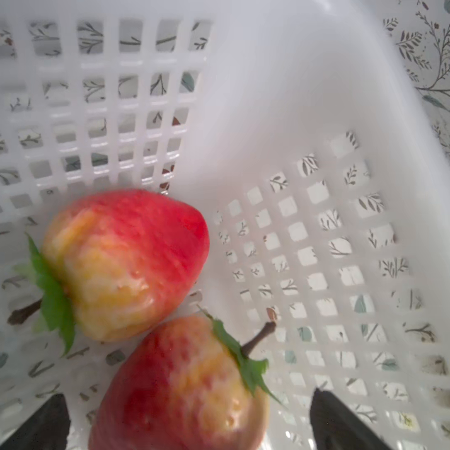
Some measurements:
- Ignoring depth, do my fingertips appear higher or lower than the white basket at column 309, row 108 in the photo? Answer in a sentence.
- The fingertips are lower in the photo.
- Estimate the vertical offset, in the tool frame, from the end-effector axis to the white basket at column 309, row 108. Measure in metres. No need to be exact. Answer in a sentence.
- For the arm to point straight at the white basket at column 309, row 108, its up/down shift in the tool frame is 0.09 meters up.
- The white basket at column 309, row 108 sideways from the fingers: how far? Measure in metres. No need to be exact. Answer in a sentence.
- Relative to the jaws, the side-to-side position of the white basket at column 309, row 108 is 0.04 meters to the right.
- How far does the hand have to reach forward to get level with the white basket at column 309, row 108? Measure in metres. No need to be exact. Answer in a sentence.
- Projected onto the approach axis, the distance from the fingertips to the white basket at column 309, row 108 comes to 0.05 meters.
